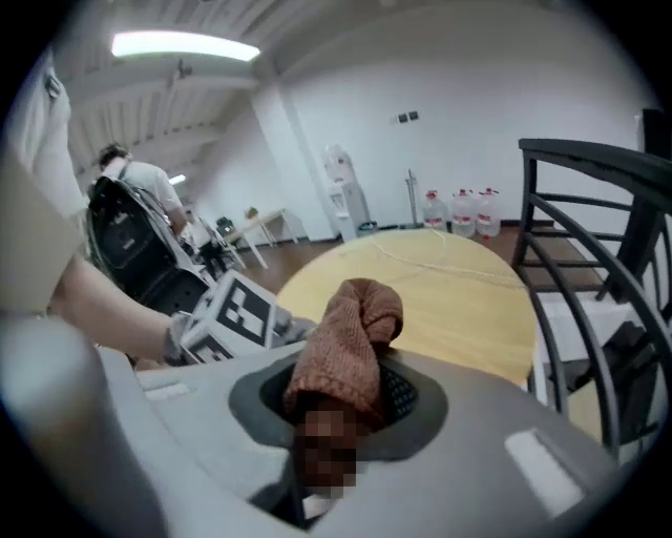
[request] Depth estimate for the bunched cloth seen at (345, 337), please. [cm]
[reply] 7.8
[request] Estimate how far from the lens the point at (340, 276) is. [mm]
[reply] 420
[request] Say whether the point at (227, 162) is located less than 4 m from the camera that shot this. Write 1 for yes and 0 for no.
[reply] 1
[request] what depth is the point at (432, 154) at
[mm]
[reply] 1349
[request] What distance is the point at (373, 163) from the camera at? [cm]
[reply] 168.4
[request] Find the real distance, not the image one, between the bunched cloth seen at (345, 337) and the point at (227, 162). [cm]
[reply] 393.7
